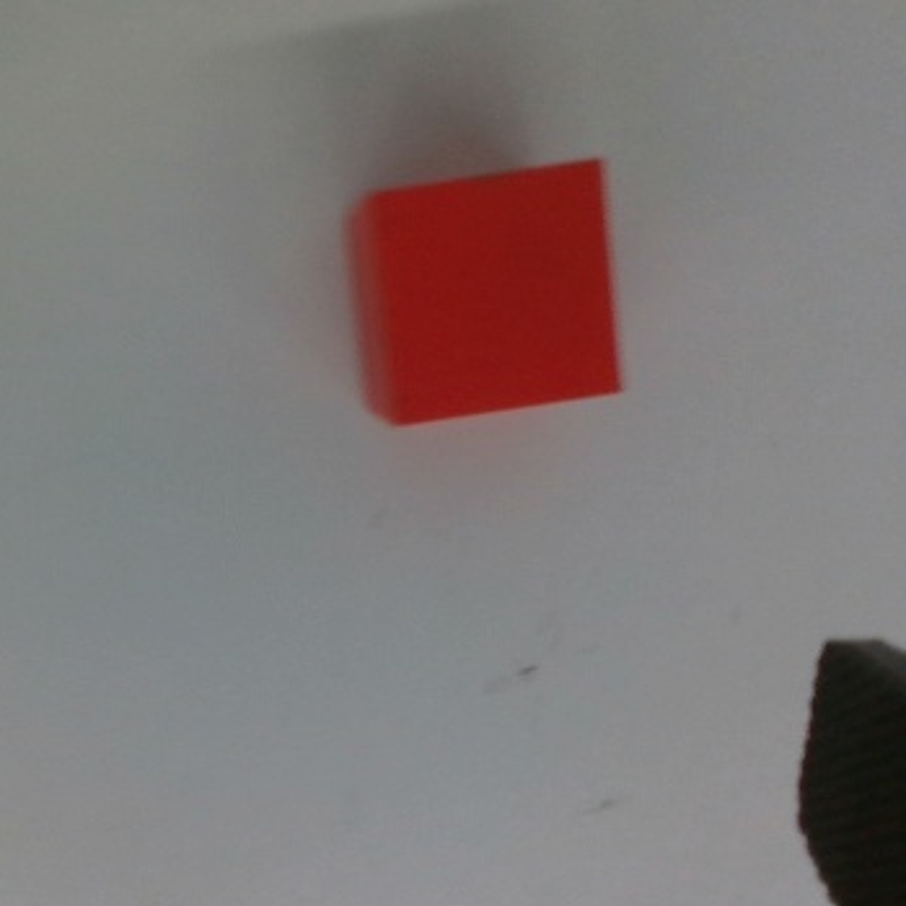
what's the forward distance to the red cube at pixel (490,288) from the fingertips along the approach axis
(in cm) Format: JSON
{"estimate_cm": 14.0}

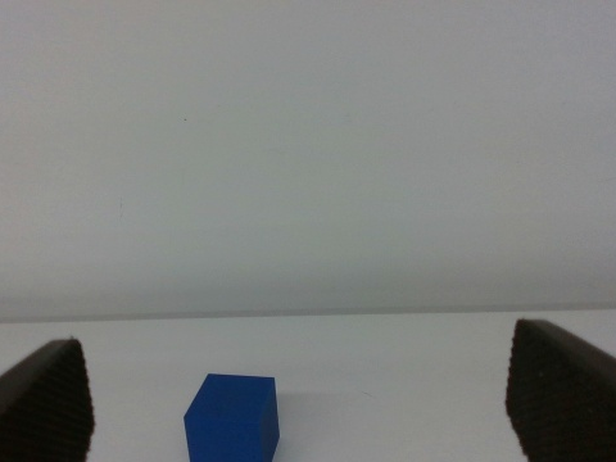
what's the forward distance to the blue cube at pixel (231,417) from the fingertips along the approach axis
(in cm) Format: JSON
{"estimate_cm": 21.1}

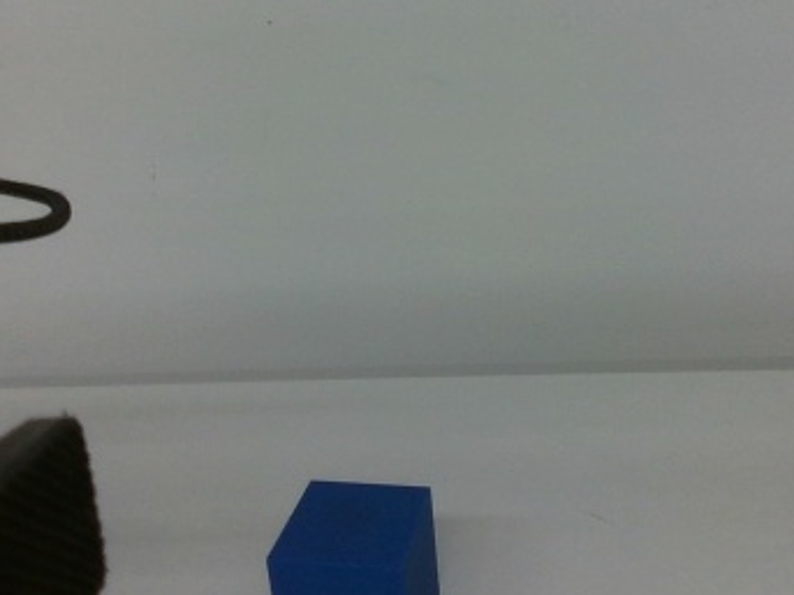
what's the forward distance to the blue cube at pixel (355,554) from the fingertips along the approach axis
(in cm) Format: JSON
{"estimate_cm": 21.5}

